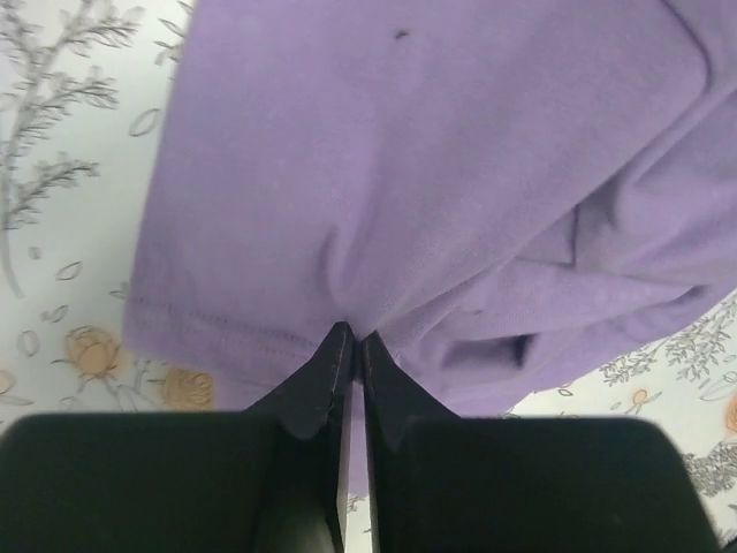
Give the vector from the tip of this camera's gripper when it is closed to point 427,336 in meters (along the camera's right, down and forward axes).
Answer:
(0.028, 0.004, 0.026)

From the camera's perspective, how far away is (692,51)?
0.144 meters

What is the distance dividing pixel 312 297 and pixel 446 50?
0.093m

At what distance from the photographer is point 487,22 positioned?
0.140 m

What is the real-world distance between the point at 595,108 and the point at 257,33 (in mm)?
109

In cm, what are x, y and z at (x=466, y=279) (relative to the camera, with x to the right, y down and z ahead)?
(3.7, 0.0, 15.5)

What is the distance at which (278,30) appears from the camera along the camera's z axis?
136 millimetres

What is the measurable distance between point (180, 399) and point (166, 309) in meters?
0.039

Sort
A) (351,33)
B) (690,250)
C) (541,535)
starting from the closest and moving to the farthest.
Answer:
(541,535) → (351,33) → (690,250)

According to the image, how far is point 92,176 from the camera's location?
0.141 metres

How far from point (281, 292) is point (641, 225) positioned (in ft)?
0.421

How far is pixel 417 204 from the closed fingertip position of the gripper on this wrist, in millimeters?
48

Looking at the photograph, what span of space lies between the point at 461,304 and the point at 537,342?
41mm

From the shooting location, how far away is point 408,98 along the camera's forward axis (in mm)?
147

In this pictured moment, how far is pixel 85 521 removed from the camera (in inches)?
1.14

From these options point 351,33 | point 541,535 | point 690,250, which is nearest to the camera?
point 541,535

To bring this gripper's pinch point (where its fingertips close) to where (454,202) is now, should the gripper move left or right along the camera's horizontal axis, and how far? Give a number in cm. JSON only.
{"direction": "right", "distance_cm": 3.3}

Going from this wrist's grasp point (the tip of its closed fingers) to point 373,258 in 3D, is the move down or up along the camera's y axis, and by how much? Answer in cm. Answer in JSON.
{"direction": "up", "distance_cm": 2.5}

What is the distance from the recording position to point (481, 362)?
0.183 m

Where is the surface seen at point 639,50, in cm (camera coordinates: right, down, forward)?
(8.9, -7.3, 14.2)

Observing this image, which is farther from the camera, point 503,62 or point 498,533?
point 503,62

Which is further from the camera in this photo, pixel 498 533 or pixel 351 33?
pixel 351 33

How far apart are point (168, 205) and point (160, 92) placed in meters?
0.035

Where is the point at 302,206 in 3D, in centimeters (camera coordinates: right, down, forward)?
(-1.9, -2.5, 15.3)

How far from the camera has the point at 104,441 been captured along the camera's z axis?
3.2 centimetres

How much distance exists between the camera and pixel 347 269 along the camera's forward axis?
6.21 inches

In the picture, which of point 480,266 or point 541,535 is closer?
point 541,535
